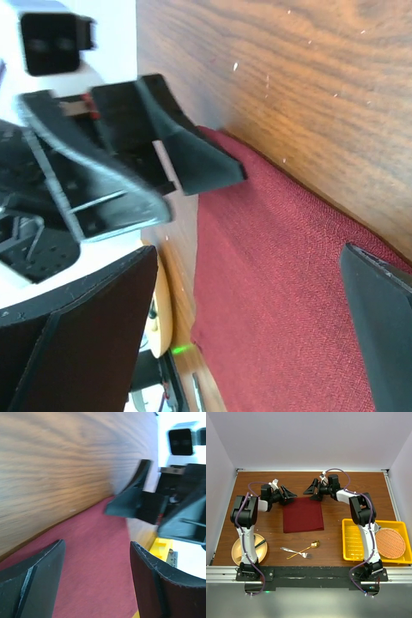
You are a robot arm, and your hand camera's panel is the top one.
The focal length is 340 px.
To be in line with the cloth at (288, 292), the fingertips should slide 2.3 cm to the right.
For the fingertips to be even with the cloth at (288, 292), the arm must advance 1.0 cm.
